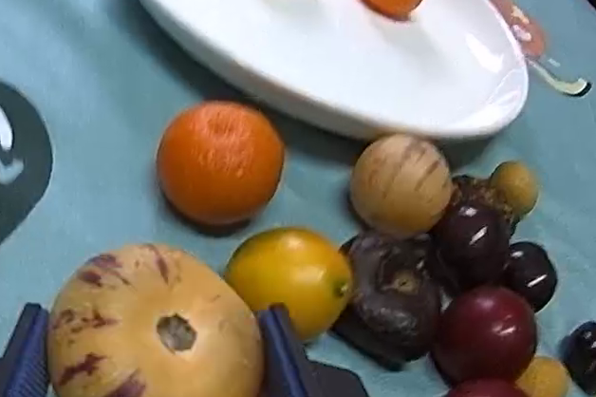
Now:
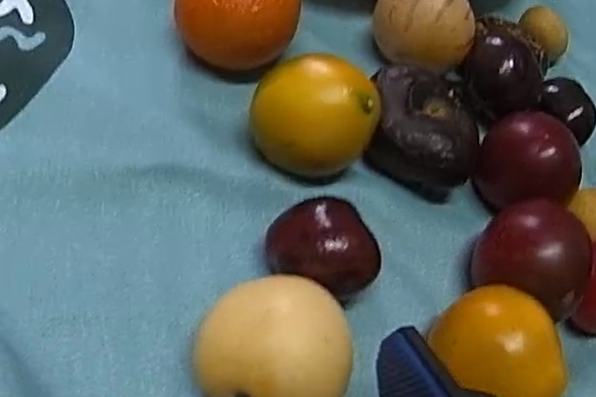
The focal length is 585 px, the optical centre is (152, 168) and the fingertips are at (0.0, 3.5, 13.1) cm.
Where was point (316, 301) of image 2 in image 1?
out of view
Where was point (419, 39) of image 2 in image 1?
[395, 206]
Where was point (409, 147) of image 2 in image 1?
[374, 322]
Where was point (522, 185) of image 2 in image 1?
[479, 361]
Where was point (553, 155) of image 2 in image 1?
[512, 334]
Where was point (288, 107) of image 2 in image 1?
[263, 285]
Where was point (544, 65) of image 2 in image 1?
[512, 225]
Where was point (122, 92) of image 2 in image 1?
[97, 239]
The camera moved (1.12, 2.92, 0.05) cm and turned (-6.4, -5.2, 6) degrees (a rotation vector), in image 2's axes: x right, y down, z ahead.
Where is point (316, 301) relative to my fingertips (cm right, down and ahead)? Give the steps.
Same point in image 1: out of view, so can't triangulate
Depth by eye: about 13.1 cm
Right of the camera: about 3.9 cm
Down from the camera: about 3.1 cm
Offset = (right, down, depth) - fingertips = (3.9, 3.1, 13.1) - (0.0, 3.5, 13.1) = (3.9, -0.4, 0.0) cm
Between the fingers? maybe
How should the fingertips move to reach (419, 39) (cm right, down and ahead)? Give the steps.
Same point in image 1: (395, 206)
Lens distortion: too large to triangulate
Depth by eye: about 20.0 cm
Right of the camera: about 10.0 cm
Down from the camera: about -4.8 cm
Offset = (right, down, depth) - fingertips = (10.0, -4.8, 20.0) - (0.0, 3.5, 13.1) = (10.0, -8.3, 6.9) cm
Between the fingers? no
